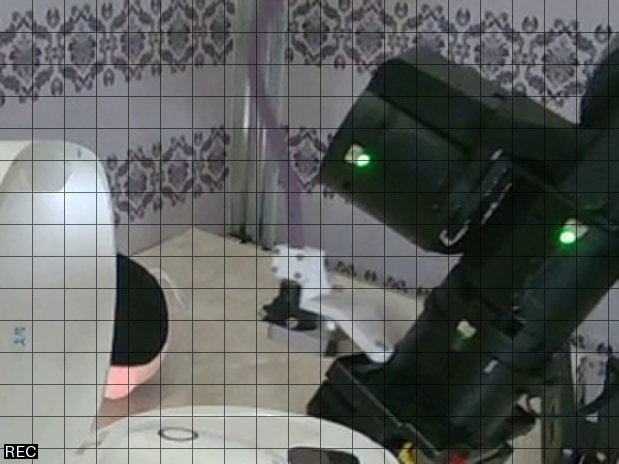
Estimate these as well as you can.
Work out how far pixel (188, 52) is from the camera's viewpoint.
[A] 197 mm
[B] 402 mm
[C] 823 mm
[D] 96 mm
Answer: C
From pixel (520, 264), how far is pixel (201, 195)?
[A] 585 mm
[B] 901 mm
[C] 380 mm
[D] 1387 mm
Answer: A
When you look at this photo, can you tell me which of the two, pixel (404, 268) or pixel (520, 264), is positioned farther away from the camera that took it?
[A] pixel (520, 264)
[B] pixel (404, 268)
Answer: B
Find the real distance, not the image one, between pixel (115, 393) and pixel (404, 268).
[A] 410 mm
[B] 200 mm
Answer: A
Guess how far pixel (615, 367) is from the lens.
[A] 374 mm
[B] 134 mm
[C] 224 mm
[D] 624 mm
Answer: D
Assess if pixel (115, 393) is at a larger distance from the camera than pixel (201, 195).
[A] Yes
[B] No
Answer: B
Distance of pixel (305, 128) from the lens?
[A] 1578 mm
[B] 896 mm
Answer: B
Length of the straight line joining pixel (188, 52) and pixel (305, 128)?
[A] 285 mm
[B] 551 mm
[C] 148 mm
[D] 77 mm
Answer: C
